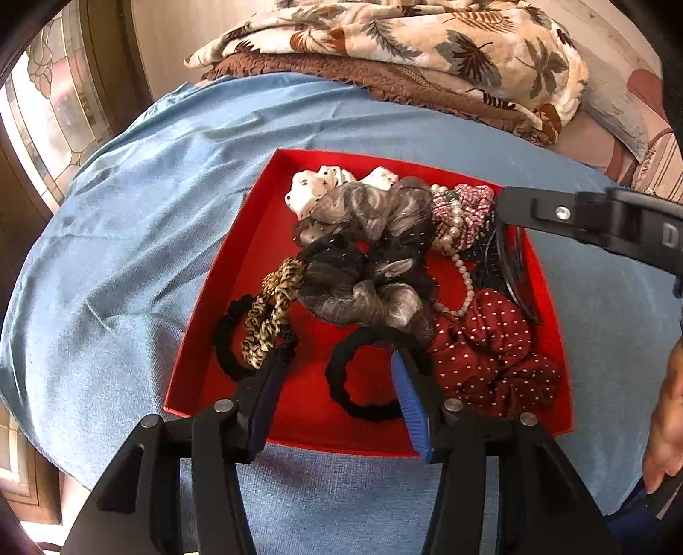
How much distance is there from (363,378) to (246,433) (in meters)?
0.092

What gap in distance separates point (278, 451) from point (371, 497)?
58 mm

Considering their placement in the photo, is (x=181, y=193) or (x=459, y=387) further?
(x=181, y=193)

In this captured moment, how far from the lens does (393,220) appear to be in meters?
0.151

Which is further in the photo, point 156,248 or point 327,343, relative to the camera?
point 156,248

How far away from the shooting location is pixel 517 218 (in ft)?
0.331

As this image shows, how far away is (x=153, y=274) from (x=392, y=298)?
0.188m

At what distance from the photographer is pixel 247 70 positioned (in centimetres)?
43.8

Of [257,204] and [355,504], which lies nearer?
[355,504]

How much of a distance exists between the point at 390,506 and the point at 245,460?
0.104 metres

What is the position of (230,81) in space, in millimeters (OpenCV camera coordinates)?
(-220, -413, 376)

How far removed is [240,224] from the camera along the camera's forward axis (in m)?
0.175

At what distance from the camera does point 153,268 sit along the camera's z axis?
18.0 centimetres

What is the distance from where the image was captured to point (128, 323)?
0.152 meters

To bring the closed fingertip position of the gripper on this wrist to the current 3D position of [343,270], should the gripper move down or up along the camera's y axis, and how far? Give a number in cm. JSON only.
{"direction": "up", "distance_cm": 4.3}

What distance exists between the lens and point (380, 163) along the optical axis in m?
0.226

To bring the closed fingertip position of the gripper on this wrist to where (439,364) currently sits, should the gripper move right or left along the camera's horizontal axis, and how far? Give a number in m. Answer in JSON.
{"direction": "right", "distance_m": 0.054}

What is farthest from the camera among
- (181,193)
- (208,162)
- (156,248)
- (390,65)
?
(390,65)

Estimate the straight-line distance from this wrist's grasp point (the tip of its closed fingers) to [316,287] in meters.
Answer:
0.036

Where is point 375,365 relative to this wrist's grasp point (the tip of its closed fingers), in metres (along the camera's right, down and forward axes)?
(0.022, 0.013, 0.021)

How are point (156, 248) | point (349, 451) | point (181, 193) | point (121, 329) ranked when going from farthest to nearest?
point (181, 193) → point (156, 248) → point (121, 329) → point (349, 451)

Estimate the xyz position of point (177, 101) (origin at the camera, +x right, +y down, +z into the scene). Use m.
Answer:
(-0.354, -0.404, 0.384)

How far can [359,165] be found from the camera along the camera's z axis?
0.752ft

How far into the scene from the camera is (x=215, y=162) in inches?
10.29

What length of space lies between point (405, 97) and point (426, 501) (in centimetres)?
60.3

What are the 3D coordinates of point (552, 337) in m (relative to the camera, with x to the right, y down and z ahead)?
(0.151, 0.037, 0.138)

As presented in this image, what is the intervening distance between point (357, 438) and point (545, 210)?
14.8 centimetres
